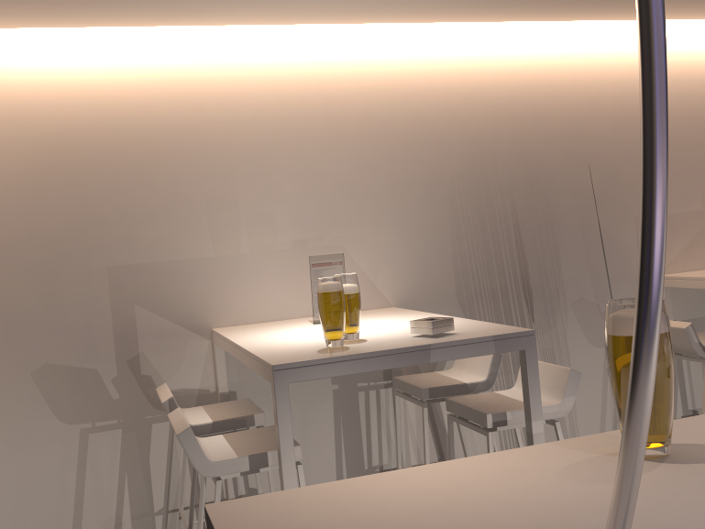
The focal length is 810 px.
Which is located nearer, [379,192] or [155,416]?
[155,416]

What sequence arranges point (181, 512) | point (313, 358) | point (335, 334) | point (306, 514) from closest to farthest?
1. point (306, 514)
2. point (313, 358)
3. point (335, 334)
4. point (181, 512)

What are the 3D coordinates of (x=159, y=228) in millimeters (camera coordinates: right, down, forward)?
(-971, -180, 4081)

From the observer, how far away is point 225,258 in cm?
418

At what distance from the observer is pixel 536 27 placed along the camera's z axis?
4718 millimetres

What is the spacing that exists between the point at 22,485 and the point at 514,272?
9.26 feet

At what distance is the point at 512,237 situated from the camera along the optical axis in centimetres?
468

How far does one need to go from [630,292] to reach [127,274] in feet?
9.60

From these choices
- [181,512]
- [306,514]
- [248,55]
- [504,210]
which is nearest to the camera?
[306,514]

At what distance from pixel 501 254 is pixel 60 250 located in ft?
7.82

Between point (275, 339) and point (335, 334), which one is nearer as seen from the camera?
point (335, 334)

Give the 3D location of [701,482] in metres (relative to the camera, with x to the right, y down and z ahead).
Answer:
(0.50, 0.31, 1.17)

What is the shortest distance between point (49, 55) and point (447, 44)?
6.95ft

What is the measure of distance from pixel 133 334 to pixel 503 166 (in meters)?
2.24

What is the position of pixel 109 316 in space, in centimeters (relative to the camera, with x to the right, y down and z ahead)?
(-120, 26, 401)

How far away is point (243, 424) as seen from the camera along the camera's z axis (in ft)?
11.8

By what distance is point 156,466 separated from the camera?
13.4ft

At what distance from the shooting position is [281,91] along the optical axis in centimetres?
427

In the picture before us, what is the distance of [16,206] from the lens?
3.88 meters

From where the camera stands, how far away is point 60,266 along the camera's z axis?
394 cm

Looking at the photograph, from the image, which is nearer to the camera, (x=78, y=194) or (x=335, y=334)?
(x=335, y=334)

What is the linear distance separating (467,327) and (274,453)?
0.91 m

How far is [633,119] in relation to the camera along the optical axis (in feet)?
16.1
